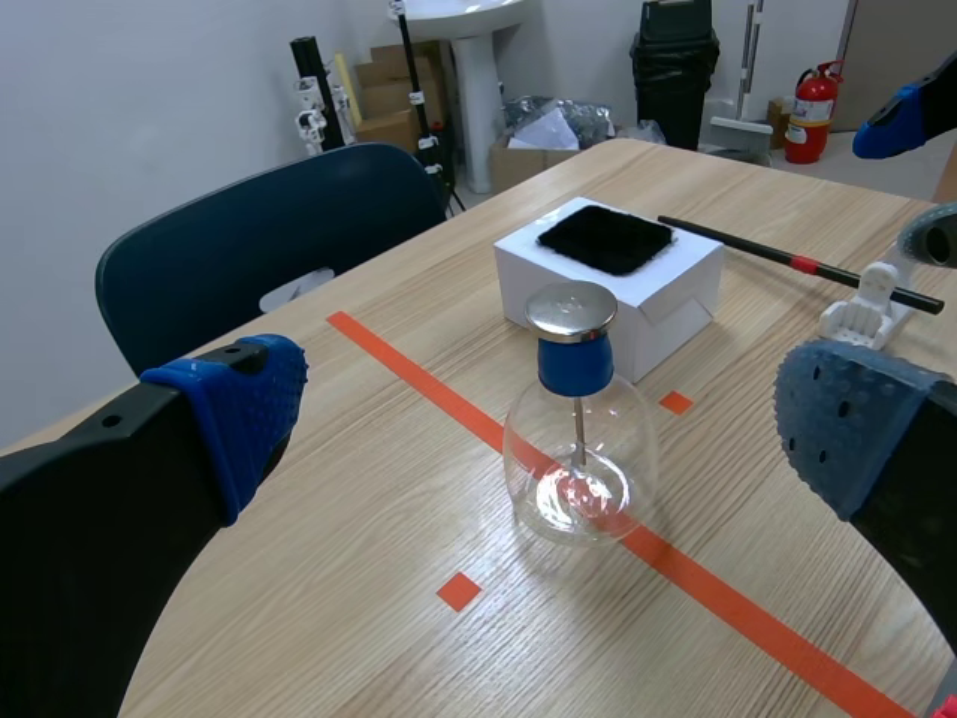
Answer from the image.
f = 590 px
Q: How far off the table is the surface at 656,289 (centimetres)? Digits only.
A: 7.7
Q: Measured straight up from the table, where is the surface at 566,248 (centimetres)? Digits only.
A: 8.1
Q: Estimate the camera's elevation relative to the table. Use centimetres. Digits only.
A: 32.5
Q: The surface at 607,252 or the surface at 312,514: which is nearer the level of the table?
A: surface at 312,514
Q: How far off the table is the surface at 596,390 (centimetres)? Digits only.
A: 11.1
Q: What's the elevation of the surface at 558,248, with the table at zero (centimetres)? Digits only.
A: 8.1
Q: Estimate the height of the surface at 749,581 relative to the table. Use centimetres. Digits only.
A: 0.0
